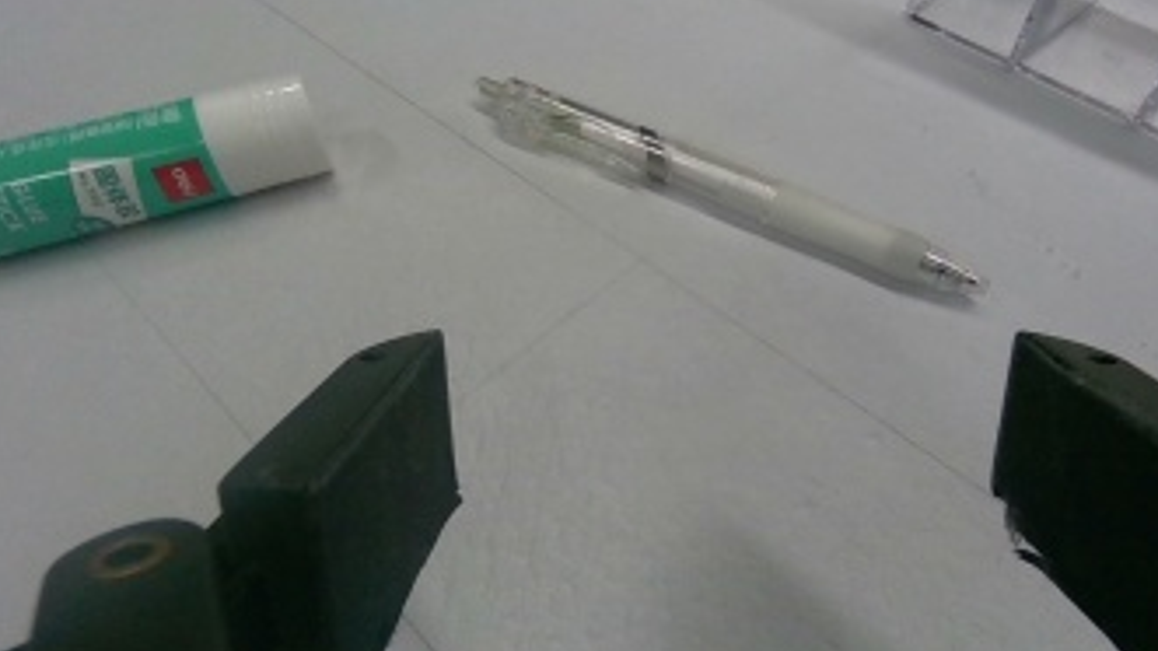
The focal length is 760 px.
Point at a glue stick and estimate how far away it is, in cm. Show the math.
Pixel: (43, 187)
Edge pixels: (98, 121), (125, 226)
Size in the image = sqrt((125 - 98)^2 + (226 - 121)^2) = 108 px
True size: about 2.4 cm
Distance from the camera = focal length * true size / size in the image = 760 * 2.4 / 108 = 16.9 cm
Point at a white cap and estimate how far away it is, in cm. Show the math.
Pixel: (267, 152)
Edge pixels: (213, 147), (314, 119)
Size in the image = sqrt((314 - 213)^2 + (147 - 119)^2) = 105 px
True size: about 2.4 cm
Distance from the camera = focal length * true size / size in the image = 760 * 2.4 / 105 = 17.4 cm
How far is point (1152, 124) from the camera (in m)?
0.224
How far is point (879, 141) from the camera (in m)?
0.220
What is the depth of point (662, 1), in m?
0.266
